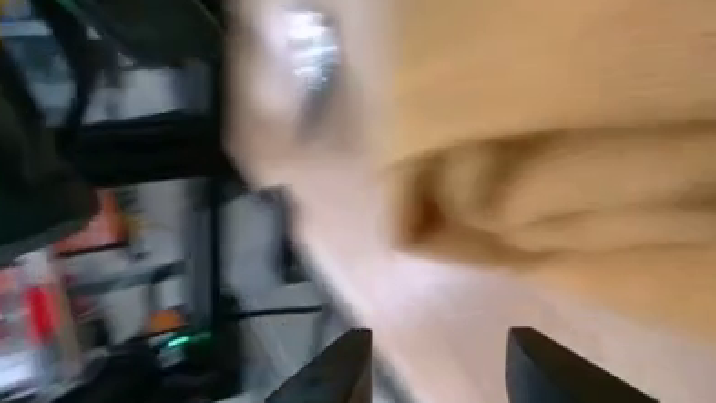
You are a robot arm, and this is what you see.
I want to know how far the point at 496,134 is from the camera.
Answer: 17.4 cm
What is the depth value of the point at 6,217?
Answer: 16.7 cm
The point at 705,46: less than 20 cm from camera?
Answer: Yes
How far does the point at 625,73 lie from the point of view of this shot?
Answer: 13.5 cm
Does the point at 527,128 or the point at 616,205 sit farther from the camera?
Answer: The point at 527,128
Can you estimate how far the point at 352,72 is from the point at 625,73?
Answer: 12.6 cm
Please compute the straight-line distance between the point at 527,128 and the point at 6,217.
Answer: 14.6 cm
